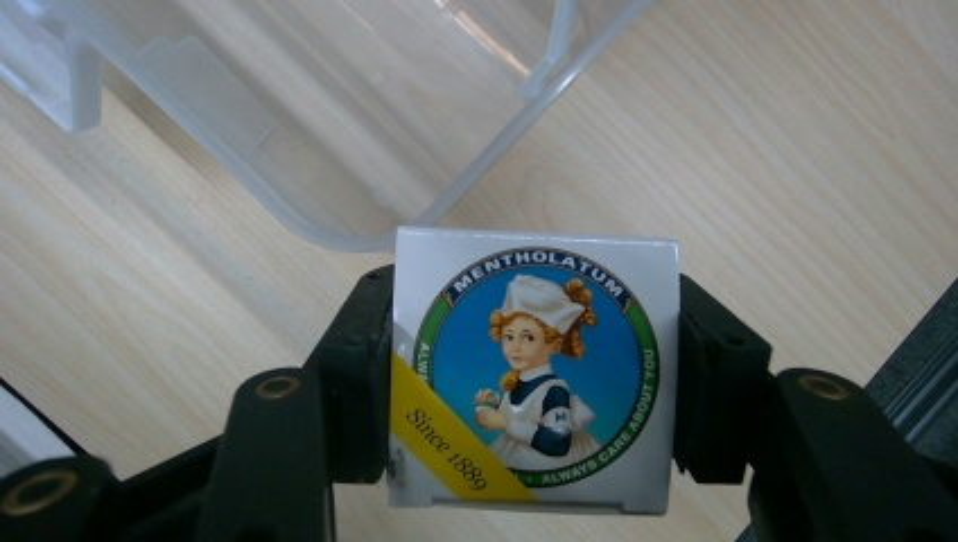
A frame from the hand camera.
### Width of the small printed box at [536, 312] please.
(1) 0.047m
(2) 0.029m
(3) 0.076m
1

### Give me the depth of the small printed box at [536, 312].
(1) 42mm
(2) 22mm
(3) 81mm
3

